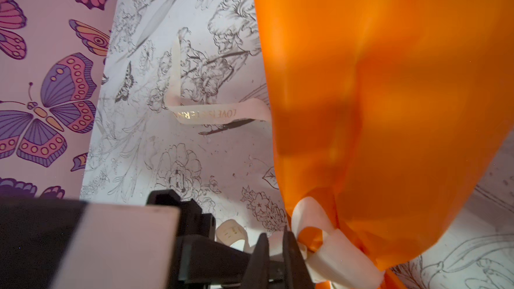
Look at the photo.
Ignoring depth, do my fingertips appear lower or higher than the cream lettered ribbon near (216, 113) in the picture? Lower.
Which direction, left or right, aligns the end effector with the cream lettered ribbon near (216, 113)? Left.
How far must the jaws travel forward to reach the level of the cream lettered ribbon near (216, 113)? Approx. 175 millimeters.
